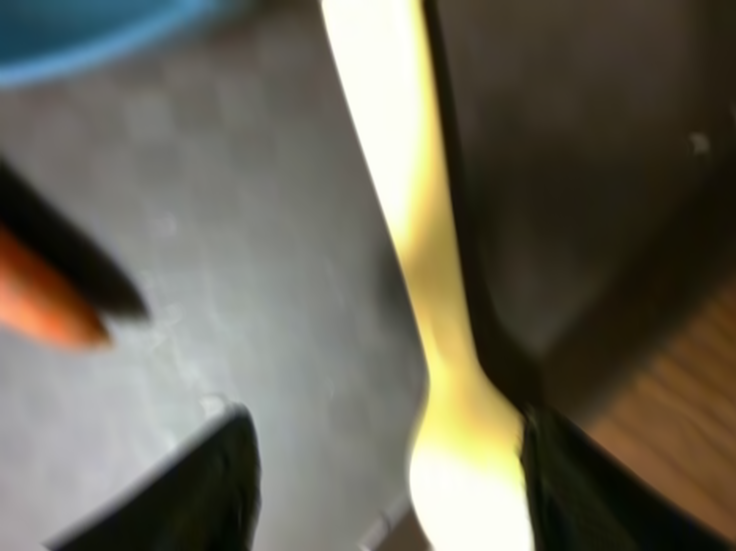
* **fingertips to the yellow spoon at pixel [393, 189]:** Right 0.3 cm, then up 3.7 cm, then forward 4.6 cm
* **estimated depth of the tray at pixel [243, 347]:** 13.8 cm
